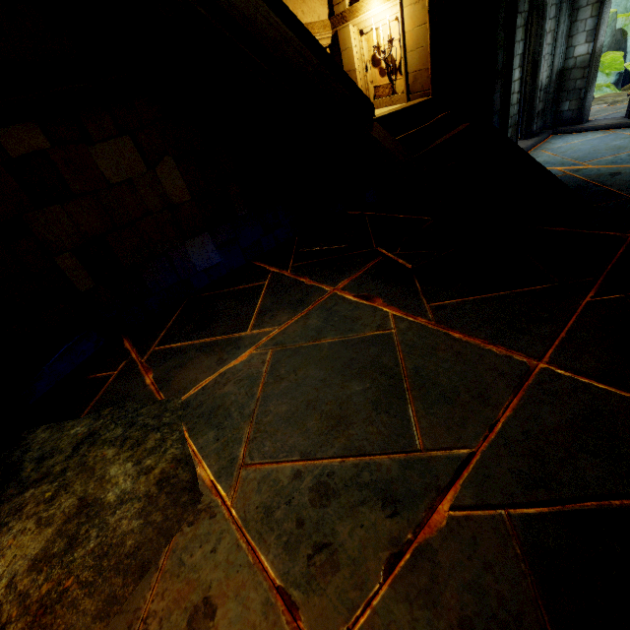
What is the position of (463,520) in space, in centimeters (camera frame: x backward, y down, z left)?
(-206, 134, -97)

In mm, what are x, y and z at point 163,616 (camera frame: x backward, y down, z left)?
(-2055, 1968, 986)

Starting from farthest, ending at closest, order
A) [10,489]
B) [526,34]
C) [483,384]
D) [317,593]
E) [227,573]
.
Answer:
[526,34], [10,489], [483,384], [227,573], [317,593]

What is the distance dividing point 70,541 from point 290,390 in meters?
2.14

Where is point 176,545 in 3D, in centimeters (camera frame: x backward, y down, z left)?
(-239, 175, 105)

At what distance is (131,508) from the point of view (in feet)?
8.71

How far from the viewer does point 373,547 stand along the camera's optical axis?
2.06 m

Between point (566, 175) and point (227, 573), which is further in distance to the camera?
point (566, 175)

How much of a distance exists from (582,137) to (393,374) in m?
8.61

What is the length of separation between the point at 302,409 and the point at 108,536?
72.2 inches

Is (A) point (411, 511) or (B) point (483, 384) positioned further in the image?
(B) point (483, 384)

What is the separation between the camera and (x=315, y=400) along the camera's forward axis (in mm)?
3182

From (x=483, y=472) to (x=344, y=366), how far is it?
5.23ft

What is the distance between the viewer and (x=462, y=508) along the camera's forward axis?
2.11m

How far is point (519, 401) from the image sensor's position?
2.61 metres

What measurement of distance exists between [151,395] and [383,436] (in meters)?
2.90

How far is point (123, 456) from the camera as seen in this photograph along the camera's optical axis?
3094mm

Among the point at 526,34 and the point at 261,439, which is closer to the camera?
the point at 261,439

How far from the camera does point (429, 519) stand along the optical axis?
2.11 meters

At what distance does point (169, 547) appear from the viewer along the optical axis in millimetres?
2393

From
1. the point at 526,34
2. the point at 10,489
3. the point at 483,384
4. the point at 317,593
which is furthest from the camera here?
the point at 526,34

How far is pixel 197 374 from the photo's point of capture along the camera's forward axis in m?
4.01

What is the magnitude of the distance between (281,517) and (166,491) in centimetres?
110
